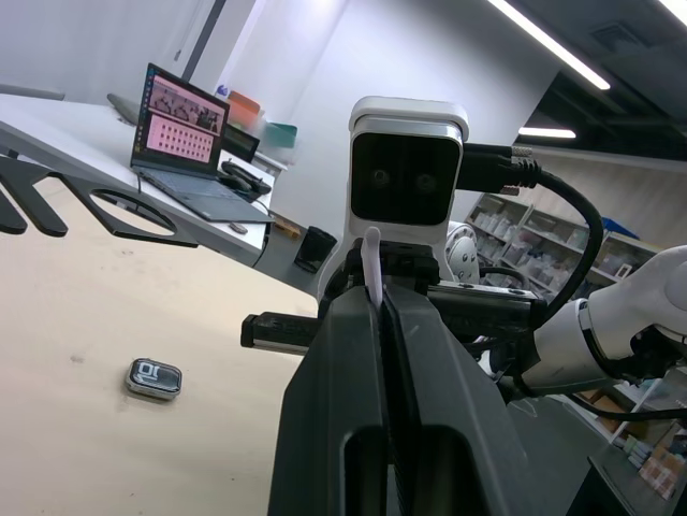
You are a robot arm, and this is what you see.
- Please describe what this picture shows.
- The picture shows a dark gripper and a white robotic arm with a camera beside a light-coloured table holding a small dark case, with a laptop on a white desk and stocked shelves in the background.
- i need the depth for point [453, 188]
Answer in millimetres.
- 170 mm
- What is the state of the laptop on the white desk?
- Open, with its screen on
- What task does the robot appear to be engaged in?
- The robot appears to be positioned for tabletop manipulation, possibly to handle the small case on the table.
